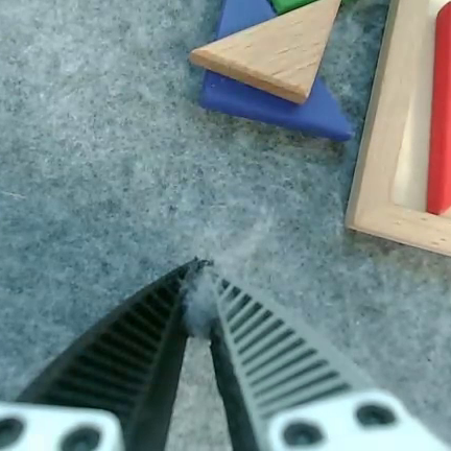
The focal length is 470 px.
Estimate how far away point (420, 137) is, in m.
0.148
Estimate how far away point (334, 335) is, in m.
0.139
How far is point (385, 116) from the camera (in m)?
0.142
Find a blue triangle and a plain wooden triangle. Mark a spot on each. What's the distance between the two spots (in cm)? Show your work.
Blue triangle: at (318, 116), depth ≈ 13.9 cm
Plain wooden triangle: at (275, 56), depth ≈ 13.2 cm
Offset across the image ≈ 2.0 cm
Depth offset = 13.9 - 13.2 = 0.7 cm
Straight-line distance = √(offset across the image² + depth offset²) = √(2.0² + 0.7²) = 2.1 cm
